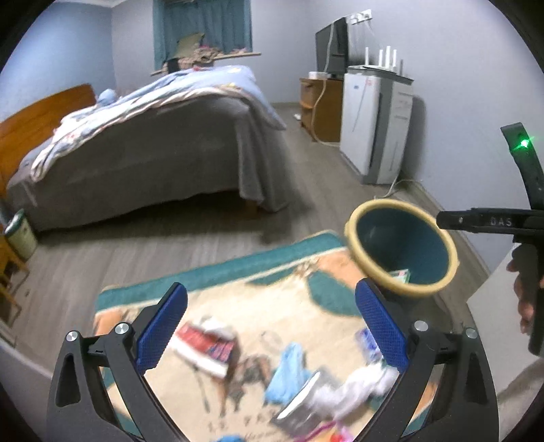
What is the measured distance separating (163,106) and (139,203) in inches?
15.74

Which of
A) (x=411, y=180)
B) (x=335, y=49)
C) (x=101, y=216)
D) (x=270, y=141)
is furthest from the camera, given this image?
(x=270, y=141)

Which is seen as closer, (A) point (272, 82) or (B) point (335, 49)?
(B) point (335, 49)

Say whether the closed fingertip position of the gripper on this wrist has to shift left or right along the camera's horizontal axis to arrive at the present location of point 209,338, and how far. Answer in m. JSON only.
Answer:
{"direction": "left", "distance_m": 0.087}

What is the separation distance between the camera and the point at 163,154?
621 mm

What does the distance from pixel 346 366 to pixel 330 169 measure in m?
1.065

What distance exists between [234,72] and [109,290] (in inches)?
60.13

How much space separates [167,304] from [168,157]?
0.675m

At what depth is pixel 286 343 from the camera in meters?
0.262

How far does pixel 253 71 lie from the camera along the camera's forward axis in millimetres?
2370

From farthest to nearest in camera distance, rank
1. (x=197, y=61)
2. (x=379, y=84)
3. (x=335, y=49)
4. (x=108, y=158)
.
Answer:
1. (x=197, y=61)
2. (x=335, y=49)
3. (x=379, y=84)
4. (x=108, y=158)

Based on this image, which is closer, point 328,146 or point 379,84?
point 379,84

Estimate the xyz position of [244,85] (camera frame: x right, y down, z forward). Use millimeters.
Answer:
(-94, -467, 589)

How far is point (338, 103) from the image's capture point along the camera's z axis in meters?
1.275

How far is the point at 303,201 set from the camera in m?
0.907

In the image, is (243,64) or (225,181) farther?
(243,64)

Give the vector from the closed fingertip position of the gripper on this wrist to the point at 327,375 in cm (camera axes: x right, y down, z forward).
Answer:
(6.7, 14.7, 6.9)

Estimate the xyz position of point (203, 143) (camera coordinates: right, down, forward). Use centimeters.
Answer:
(-22.2, -26.1, 61.4)

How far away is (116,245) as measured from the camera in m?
0.727

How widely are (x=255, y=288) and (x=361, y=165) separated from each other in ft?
3.019

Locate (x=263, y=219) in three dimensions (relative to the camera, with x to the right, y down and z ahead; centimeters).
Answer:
(-3.4, -2.2, 82.5)

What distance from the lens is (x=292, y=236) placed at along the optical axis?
749mm

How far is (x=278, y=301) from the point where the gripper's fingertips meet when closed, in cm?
20.1

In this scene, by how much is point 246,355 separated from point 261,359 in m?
0.022

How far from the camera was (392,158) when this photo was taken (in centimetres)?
91.3

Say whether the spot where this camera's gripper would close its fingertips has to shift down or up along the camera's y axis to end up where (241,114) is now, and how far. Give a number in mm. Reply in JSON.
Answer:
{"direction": "up", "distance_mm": 363}

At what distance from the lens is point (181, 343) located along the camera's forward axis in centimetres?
24.4
